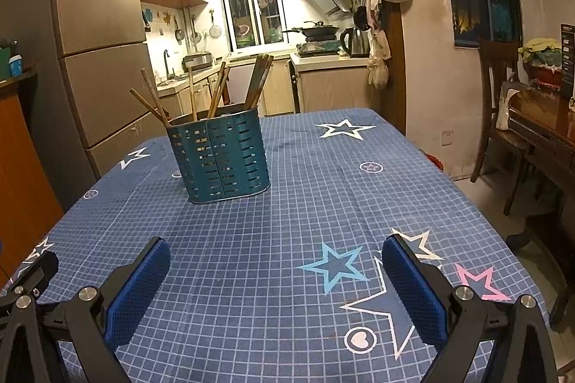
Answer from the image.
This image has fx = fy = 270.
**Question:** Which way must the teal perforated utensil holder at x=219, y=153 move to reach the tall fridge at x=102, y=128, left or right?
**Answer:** left

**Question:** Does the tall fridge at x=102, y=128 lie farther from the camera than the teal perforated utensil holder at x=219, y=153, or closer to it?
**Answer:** farther

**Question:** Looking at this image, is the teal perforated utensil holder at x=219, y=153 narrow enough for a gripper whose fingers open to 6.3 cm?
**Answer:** no

